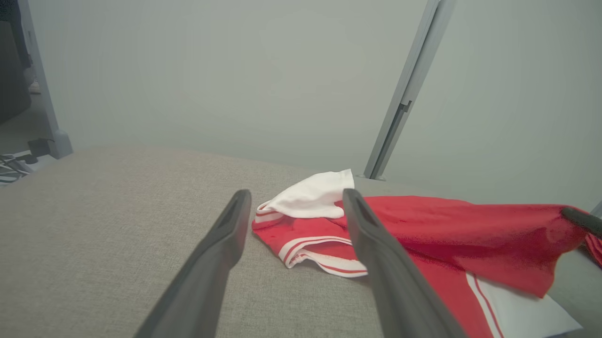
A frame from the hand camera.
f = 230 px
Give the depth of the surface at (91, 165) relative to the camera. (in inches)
about 13.5 in
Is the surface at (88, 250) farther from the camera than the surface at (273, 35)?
no
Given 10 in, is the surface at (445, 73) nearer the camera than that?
no
